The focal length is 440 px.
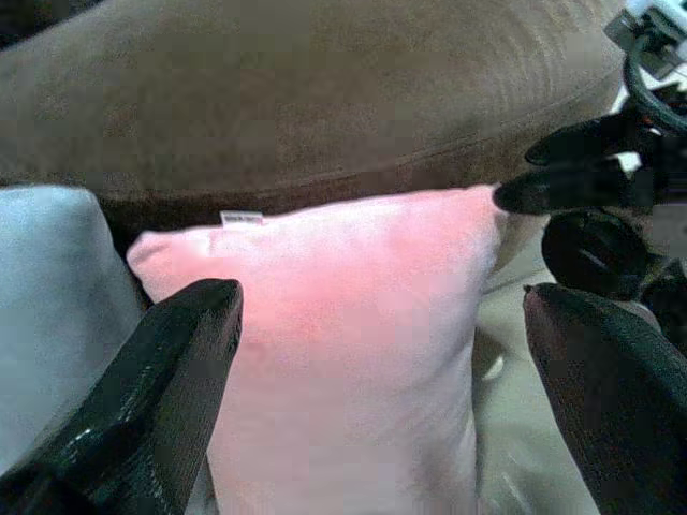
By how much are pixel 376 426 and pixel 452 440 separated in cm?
6.9

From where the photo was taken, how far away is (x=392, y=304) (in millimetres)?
281

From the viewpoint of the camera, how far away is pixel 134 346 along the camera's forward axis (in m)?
0.07

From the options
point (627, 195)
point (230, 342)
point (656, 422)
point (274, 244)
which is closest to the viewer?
point (656, 422)

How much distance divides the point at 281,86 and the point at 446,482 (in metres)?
0.34

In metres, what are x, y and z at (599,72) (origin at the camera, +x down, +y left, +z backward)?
(-0.153, -0.205, -0.354)

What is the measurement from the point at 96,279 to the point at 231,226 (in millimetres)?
101

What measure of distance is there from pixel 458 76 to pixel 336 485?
31.8cm

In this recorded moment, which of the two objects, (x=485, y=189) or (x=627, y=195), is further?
(x=485, y=189)

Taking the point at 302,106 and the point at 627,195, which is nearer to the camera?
the point at 627,195

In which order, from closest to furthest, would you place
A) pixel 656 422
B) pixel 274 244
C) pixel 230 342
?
pixel 656 422 → pixel 230 342 → pixel 274 244

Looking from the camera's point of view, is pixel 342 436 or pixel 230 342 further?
pixel 342 436

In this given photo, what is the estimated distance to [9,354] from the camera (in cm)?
29.0

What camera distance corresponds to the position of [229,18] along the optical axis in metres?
0.34

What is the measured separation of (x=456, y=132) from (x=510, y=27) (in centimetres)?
9.8

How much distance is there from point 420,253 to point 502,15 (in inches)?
8.22

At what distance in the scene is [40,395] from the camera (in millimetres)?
313

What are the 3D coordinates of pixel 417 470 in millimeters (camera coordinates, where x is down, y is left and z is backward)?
(163, -53, -337)

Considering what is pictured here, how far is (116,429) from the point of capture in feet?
0.18

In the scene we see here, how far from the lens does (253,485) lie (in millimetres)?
346

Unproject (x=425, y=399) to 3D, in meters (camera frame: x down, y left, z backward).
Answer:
(0.098, -0.053, -0.304)

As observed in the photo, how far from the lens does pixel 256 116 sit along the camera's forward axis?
0.30 meters

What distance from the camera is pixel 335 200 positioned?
0.34 m
